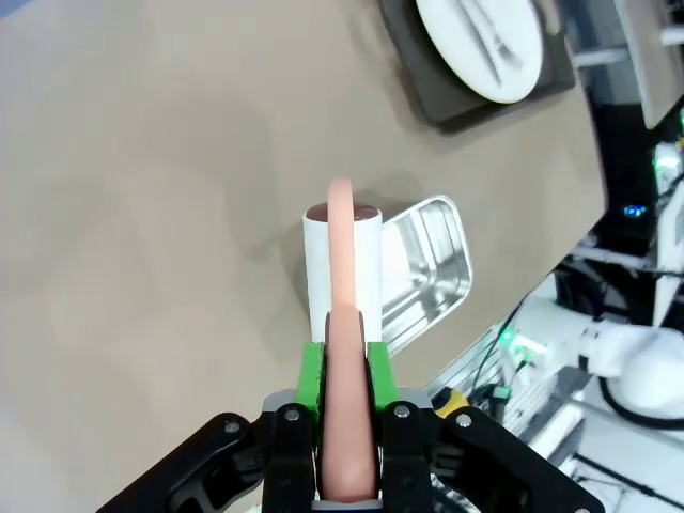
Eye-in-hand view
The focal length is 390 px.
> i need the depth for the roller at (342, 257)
~0.177 m
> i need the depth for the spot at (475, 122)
~0.448 m
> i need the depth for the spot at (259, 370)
~0.378 m
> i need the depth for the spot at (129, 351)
~0.314 m
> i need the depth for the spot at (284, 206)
~0.366 m
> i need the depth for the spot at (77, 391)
~0.291 m
